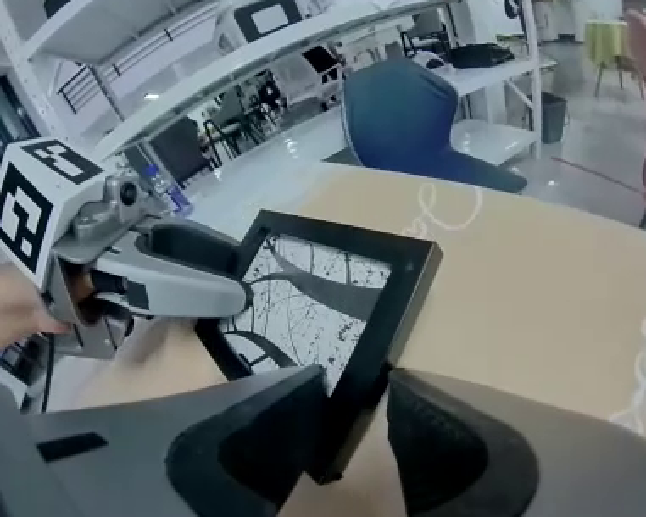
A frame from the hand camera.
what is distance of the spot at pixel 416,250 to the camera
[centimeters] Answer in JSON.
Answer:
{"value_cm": 11.9}
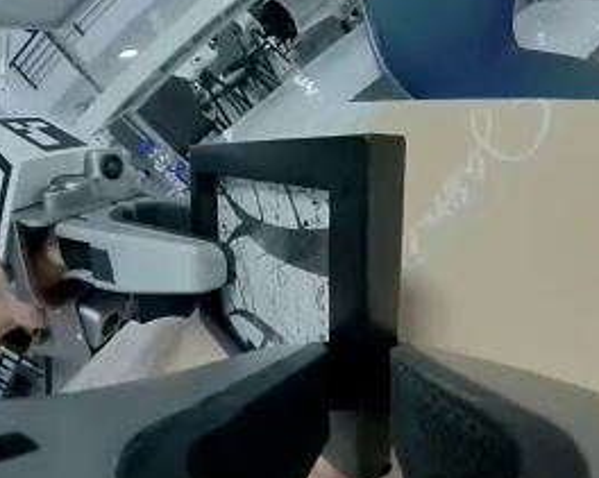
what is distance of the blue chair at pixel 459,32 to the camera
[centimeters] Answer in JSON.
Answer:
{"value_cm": 70.7}
